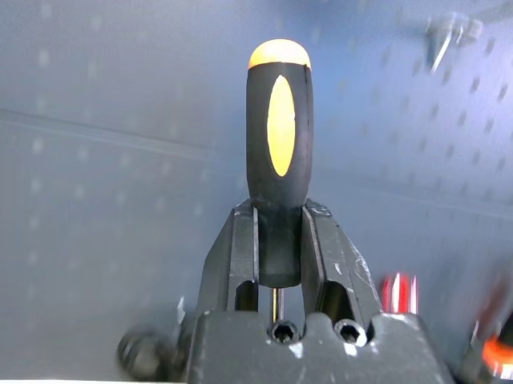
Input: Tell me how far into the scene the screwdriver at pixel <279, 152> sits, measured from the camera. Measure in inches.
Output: Estimated at 4.1 inches.
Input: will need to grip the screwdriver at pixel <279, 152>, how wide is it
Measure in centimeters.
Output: It's about 2.2 centimeters across.
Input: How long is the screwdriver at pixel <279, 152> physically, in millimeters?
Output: Around 83 millimeters, longest side.
